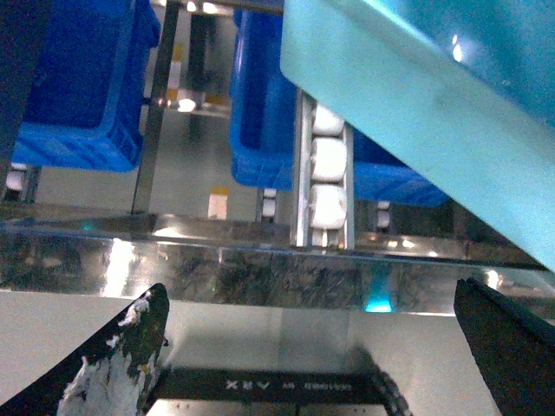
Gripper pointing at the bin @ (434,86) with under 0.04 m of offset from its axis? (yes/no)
no
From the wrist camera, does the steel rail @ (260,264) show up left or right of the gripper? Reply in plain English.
The lateral correction needed for the steel rail @ (260,264) is to the left.
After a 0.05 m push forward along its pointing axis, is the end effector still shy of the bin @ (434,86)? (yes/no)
yes
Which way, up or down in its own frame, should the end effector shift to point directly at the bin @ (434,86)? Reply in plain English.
For pointing at the bin @ (434,86), the required vertical shift in the gripper frame is up.
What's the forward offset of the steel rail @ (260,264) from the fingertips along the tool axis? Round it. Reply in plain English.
Looking down the gripper's axis, the fingertips are behind the steel rail @ (260,264) by 0.10 m.
